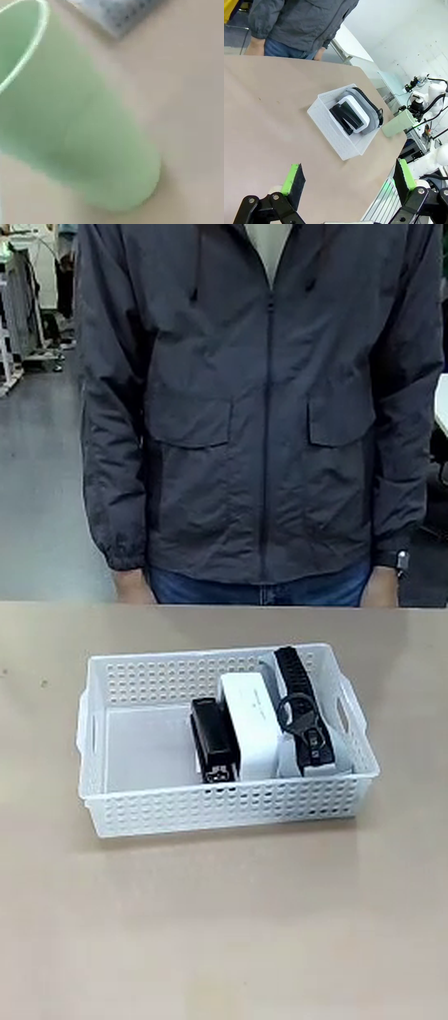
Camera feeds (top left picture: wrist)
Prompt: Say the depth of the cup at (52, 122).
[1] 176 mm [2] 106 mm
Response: 1

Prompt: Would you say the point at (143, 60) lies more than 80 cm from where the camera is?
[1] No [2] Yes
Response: 1

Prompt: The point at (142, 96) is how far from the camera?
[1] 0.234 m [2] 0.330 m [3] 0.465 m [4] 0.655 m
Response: 2

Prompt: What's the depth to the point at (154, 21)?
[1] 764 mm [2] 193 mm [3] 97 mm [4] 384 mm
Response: 4

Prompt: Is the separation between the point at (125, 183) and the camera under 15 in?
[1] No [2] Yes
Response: 2

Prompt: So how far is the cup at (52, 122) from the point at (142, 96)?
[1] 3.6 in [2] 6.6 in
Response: 2

